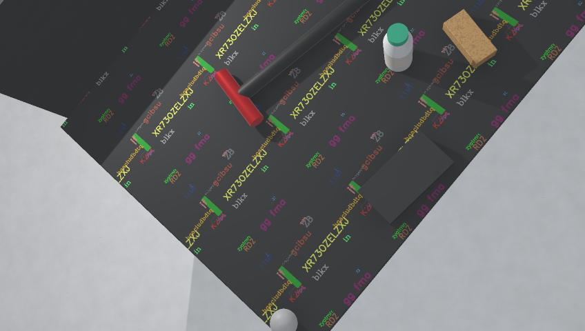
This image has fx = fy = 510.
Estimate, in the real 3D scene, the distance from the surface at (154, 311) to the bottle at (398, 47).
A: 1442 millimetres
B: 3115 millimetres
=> A
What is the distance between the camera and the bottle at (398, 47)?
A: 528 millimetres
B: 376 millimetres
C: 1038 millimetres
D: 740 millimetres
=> D
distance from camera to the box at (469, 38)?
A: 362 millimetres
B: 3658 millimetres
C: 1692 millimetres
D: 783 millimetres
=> D
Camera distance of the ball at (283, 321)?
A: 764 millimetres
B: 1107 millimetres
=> A
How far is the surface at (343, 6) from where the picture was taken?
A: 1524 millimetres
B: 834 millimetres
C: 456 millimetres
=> B
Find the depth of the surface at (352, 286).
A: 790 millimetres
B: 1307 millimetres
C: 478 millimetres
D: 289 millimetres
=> A
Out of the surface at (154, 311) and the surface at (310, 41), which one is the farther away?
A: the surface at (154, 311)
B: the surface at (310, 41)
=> A
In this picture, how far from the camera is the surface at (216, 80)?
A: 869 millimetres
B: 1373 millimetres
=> A
